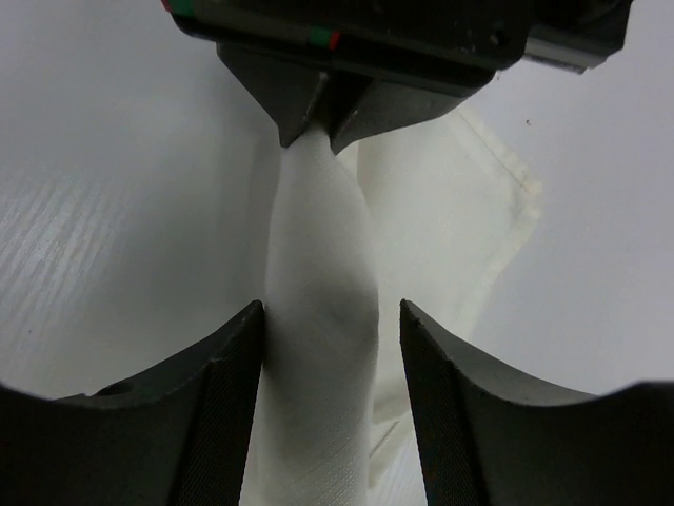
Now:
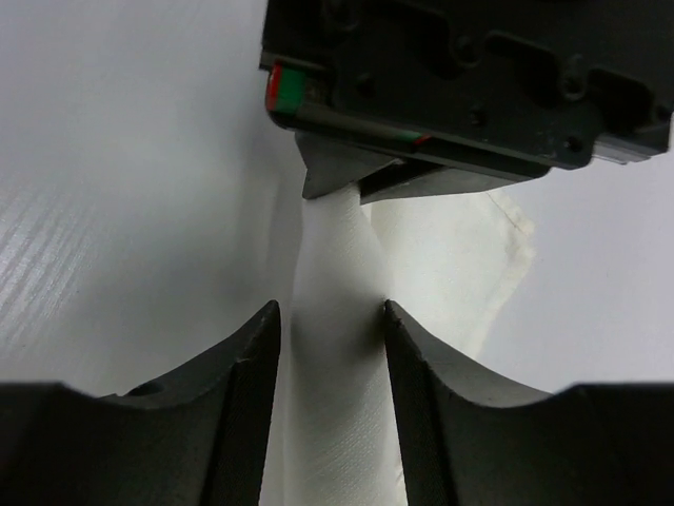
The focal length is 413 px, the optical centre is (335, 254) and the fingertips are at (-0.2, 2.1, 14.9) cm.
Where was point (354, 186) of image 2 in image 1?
[318, 124]
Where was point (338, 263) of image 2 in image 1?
[316, 227]
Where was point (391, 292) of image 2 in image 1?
[377, 265]
